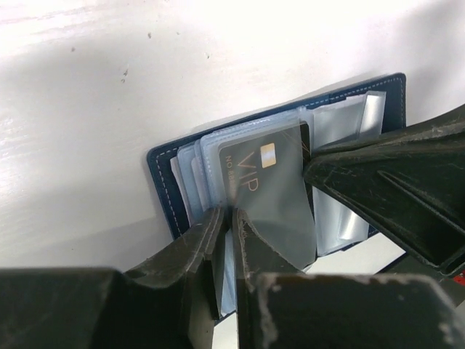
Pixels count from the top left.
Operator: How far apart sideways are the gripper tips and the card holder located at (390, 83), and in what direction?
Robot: Just about 10.0 cm right.
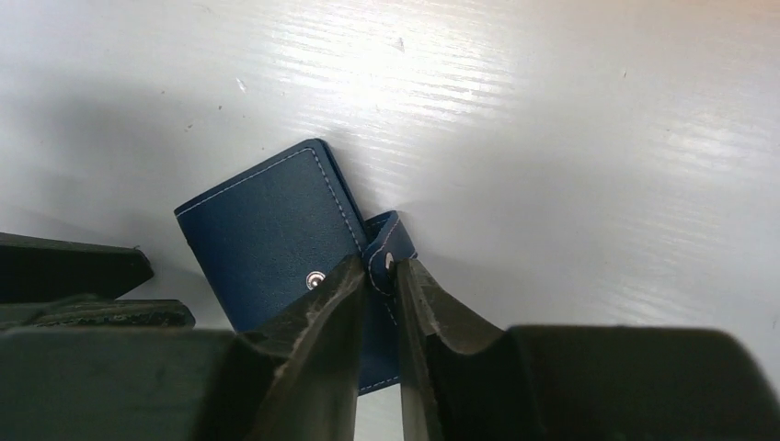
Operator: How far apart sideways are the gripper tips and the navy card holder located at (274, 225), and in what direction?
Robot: Just about 4.3 cm left.
